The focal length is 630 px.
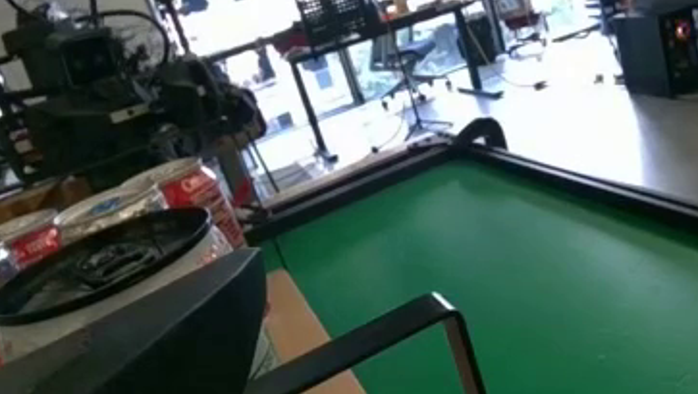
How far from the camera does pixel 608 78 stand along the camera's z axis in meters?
3.763

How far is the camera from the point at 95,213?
1.172 feet

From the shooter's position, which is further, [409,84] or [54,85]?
[409,84]

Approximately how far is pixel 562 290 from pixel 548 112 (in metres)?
3.316

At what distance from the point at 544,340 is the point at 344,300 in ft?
0.724

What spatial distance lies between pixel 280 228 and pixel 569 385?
1.733 ft

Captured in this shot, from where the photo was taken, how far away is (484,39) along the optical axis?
4.196 meters

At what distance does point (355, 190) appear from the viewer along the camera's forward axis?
34.41 inches

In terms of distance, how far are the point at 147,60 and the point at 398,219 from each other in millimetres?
319

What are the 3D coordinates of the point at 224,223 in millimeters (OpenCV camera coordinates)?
(-81, 17, 439)

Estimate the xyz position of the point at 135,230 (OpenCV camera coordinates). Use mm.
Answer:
(-58, 9, 186)

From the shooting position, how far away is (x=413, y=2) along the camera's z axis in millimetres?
4087

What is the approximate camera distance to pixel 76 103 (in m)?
0.590

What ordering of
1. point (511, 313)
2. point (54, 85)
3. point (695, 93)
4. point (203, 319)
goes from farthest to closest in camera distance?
point (695, 93), point (54, 85), point (511, 313), point (203, 319)

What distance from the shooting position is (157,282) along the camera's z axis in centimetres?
15.6

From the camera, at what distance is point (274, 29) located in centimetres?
406.1

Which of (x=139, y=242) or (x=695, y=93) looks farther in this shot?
(x=695, y=93)

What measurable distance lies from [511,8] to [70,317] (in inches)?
171.44

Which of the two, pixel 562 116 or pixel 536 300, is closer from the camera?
pixel 536 300

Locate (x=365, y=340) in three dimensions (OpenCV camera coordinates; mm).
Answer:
(4, 29, 130)

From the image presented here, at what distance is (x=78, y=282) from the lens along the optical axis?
167 millimetres

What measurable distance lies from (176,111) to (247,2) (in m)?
3.572

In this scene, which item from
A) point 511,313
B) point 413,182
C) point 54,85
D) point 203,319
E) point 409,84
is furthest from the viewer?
point 409,84
